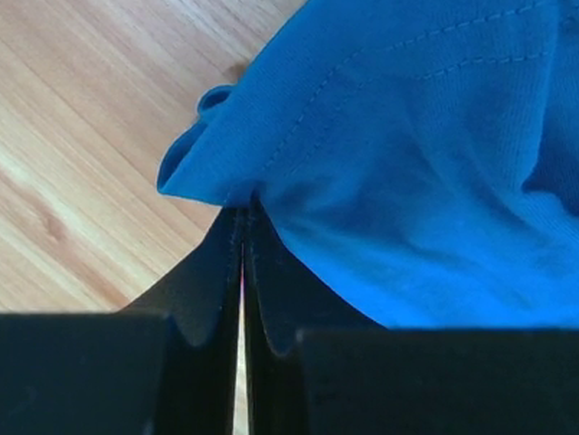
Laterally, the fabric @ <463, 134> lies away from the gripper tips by 5 cm to the right.
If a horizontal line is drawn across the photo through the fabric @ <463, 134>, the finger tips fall below it.
